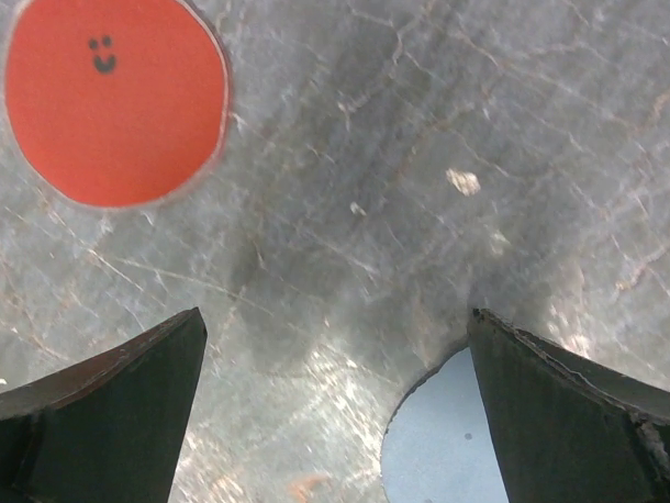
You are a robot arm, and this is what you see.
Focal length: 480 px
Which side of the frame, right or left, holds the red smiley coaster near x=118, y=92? left
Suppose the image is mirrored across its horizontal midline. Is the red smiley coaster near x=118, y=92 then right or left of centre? left
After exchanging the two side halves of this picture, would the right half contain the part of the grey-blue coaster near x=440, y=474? no
